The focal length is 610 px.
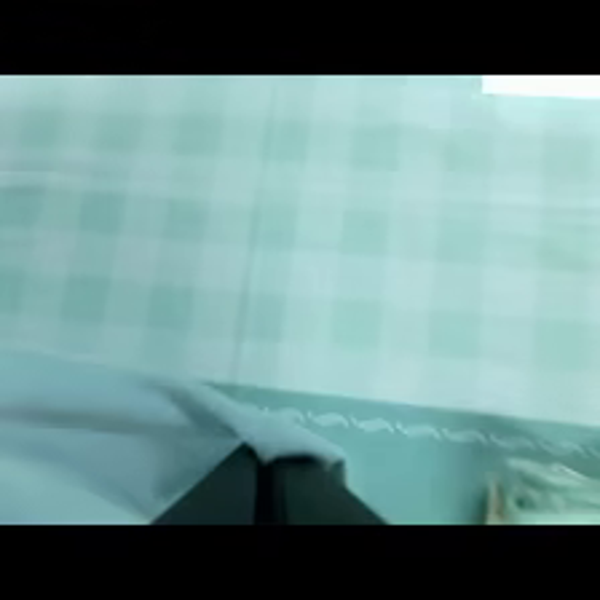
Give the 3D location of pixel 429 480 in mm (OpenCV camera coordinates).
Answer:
(131, 114, 476)

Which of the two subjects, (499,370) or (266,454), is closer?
(266,454)

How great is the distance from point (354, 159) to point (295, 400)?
21.8 cm

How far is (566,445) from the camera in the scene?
1.531 ft

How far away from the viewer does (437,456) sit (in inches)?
18.88

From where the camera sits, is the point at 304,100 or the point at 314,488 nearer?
the point at 314,488

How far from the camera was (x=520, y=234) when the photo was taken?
50.8 centimetres

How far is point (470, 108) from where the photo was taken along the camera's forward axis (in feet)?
1.74

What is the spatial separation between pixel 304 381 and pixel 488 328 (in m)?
0.15

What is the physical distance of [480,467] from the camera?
1.552ft

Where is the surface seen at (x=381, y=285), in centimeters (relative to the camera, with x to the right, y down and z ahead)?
(10.2, -4.1, 51.7)

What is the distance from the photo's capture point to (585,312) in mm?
487

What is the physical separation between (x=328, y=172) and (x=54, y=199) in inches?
9.95

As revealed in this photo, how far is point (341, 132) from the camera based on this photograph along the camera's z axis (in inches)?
21.46

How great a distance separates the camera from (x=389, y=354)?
504 mm

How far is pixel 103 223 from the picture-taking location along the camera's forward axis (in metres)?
0.56

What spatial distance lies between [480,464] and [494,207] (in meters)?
0.21

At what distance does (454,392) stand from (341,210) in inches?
7.14

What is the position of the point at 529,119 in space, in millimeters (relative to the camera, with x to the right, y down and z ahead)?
(227, -181, 522)

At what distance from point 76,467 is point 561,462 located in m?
0.38
